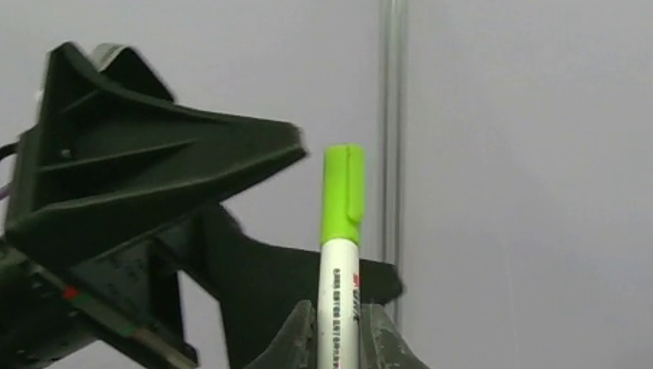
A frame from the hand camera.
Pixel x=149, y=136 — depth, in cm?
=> About 20.6 cm.
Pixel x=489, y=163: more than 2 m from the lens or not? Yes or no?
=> No
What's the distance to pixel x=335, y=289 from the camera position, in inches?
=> Depth: 5.7 in.
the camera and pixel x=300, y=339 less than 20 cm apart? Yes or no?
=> Yes
